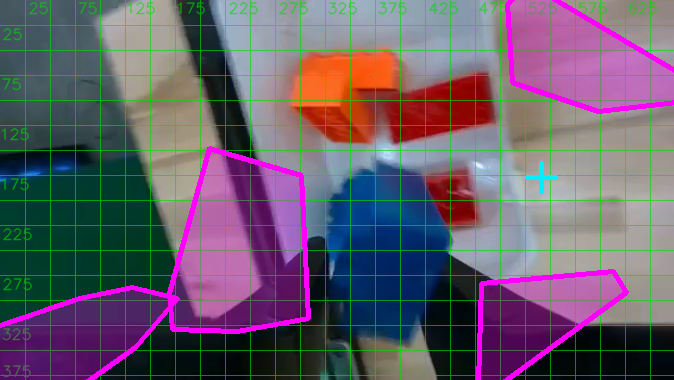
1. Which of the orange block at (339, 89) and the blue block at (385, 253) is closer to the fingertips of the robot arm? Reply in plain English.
The blue block is nearer.
